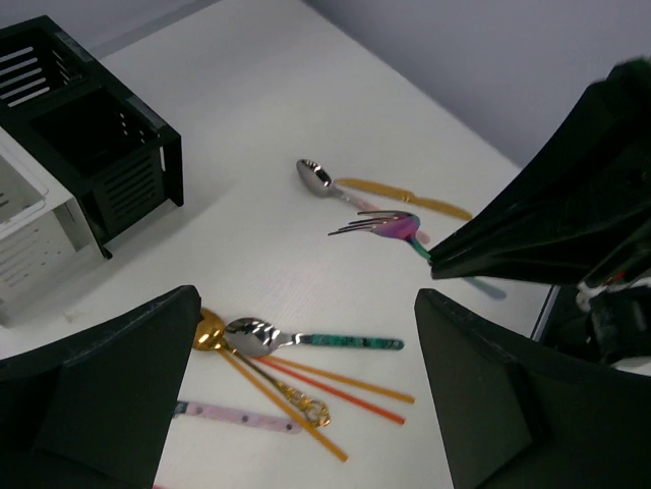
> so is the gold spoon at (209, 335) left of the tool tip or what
Yep.
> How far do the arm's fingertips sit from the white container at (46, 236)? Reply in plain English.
Around 308 mm, I'd say.
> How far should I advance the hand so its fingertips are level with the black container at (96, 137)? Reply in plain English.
257 mm or so.
